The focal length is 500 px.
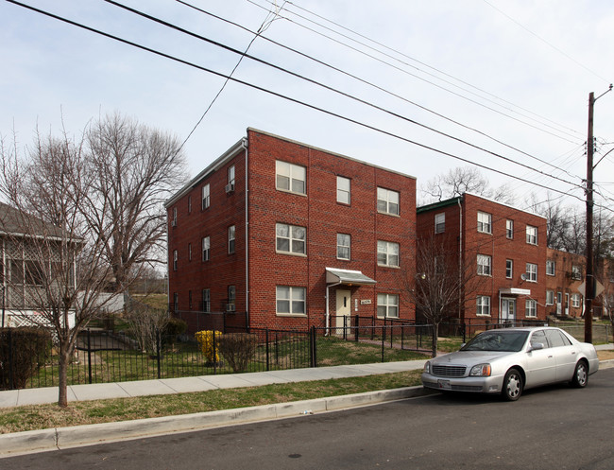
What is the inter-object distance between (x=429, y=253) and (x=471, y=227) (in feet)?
39.8

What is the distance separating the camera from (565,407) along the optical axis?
8906 mm

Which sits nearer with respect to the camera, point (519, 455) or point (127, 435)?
point (519, 455)

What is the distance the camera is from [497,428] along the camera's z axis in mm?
7277

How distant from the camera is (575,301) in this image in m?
45.5

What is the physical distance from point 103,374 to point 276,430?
702cm

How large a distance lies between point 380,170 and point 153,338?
1477cm

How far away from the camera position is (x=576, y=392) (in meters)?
10.5

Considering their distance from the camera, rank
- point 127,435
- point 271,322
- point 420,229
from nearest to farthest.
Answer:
1. point 127,435
2. point 271,322
3. point 420,229

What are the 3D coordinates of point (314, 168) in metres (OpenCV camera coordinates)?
(0.33, -3.13, 23.53)

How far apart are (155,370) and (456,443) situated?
9520mm

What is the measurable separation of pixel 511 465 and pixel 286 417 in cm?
390

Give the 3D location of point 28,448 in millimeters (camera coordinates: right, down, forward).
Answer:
(-3574, 2742, 6395)

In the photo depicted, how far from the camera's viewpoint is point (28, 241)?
812 centimetres

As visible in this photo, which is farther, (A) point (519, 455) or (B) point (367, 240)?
(B) point (367, 240)

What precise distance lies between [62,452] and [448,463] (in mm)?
4746

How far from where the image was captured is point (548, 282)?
40719 mm

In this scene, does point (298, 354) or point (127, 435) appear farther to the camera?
point (298, 354)

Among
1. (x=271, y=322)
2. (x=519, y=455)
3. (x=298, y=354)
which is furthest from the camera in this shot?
(x=271, y=322)

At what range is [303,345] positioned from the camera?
16.4 meters

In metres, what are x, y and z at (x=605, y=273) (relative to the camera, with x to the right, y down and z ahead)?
(24.92, 3.23, 41.50)

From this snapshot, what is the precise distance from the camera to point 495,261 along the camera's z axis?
32438 millimetres

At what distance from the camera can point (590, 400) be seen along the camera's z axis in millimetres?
9586
